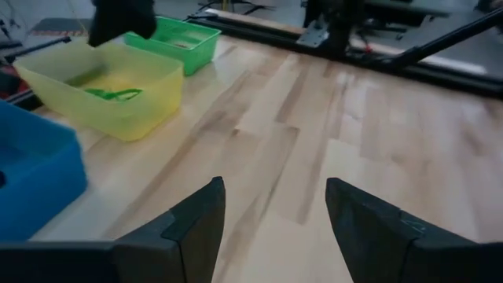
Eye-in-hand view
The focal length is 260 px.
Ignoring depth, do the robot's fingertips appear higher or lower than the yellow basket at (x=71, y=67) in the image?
lower
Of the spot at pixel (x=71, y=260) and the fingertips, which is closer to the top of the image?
the fingertips
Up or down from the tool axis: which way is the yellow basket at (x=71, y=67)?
up
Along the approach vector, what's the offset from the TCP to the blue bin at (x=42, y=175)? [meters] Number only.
0.093
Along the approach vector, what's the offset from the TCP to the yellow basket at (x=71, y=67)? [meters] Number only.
0.306
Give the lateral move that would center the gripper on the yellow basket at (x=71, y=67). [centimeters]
29.2 to the left
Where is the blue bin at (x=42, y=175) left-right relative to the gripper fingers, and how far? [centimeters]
18.8 to the left
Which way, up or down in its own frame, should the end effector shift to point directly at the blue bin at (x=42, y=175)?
down
